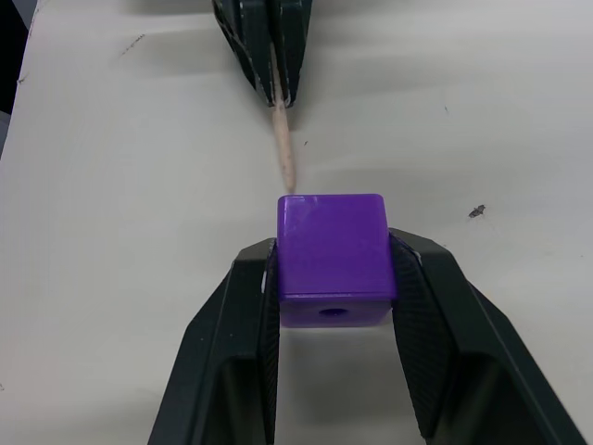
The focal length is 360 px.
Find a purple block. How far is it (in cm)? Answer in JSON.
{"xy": [332, 255], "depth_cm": 8.5}
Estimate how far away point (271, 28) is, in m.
0.117
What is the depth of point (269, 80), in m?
0.119
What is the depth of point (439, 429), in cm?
6.6
